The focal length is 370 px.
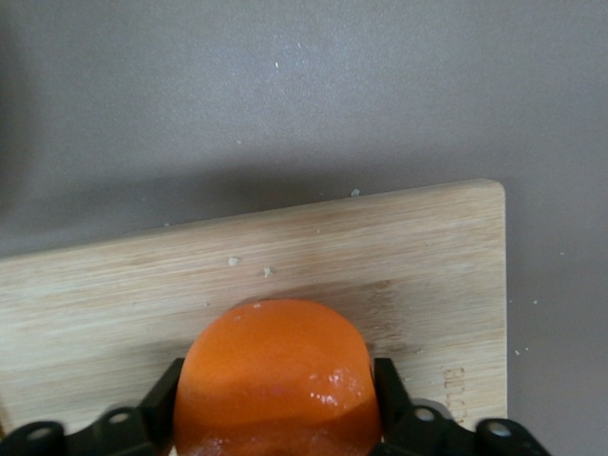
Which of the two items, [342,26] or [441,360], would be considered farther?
[441,360]

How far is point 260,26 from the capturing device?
14.2 cm

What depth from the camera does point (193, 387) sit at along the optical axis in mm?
119

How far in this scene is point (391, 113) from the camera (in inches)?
6.00

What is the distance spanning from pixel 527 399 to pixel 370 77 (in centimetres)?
18.2

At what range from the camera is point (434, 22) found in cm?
14.5

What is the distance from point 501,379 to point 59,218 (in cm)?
21.1

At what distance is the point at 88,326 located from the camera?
0.153 metres

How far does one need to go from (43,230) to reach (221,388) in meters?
0.108

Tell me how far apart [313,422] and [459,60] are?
0.479ft

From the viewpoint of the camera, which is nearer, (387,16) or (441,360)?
(387,16)

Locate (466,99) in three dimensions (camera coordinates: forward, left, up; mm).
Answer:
(153, -67, 55)

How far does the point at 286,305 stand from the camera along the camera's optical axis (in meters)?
0.139

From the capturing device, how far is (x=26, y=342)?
6.05 inches

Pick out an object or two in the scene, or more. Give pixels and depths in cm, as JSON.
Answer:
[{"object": "orange", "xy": [276, 375], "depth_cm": 11.5}]

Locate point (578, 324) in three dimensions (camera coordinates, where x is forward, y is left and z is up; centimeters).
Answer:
(18.3, -13.6, -4.6)

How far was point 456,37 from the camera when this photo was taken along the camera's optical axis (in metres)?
0.146
